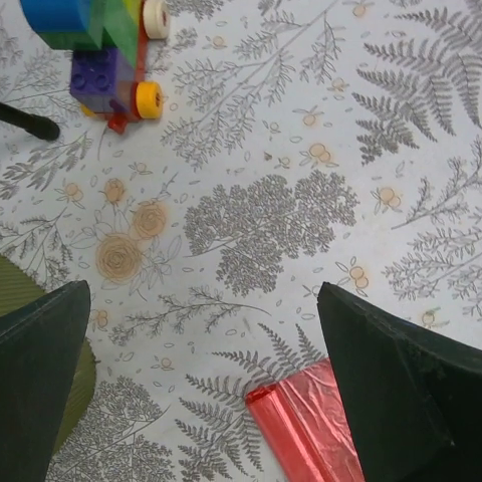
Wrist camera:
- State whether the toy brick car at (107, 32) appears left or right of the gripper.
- Left
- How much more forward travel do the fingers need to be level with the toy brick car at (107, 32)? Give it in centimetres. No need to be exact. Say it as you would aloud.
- Eighteen centimetres
